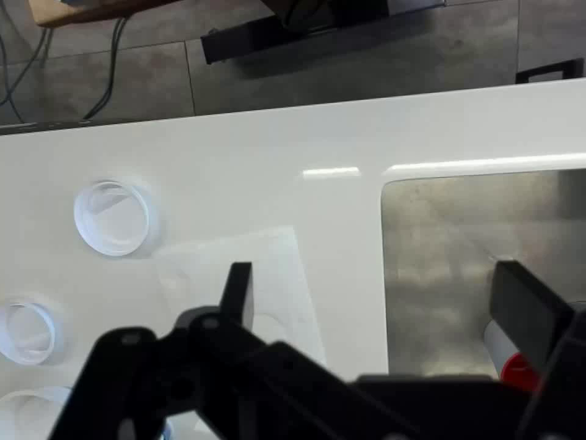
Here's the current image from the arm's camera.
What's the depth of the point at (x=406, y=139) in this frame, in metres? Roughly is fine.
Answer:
Depth: 0.47 metres.
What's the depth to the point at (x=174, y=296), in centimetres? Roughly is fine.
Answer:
54 centimetres from the camera.
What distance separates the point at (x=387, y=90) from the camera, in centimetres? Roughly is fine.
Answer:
124 centimetres from the camera.
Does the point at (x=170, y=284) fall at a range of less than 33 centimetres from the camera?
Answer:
No.
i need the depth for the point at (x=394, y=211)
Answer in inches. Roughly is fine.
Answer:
Somewhere near 25 inches.
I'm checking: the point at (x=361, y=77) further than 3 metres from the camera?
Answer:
No.
